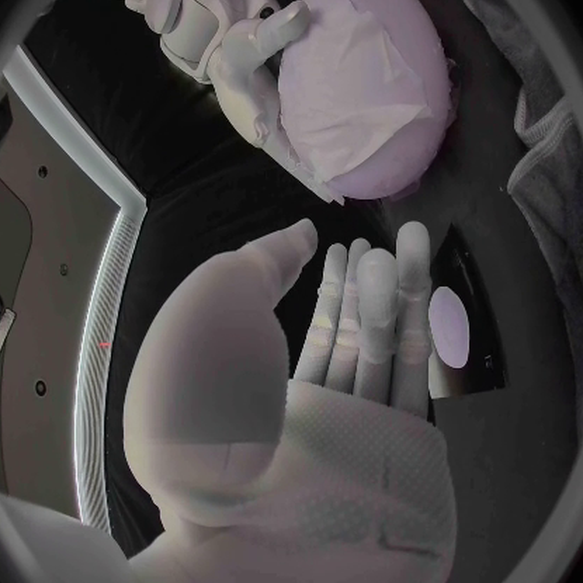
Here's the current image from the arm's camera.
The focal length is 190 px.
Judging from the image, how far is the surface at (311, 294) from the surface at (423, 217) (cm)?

approx. 40.8 centimeters

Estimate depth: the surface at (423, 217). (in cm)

approx. 21.4 centimeters

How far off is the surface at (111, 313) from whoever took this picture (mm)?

approx. 835 millimeters

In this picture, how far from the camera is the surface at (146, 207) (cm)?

approx. 116.8 centimeters

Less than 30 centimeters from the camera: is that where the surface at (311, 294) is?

no

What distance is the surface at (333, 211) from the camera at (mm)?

approx. 673 millimeters

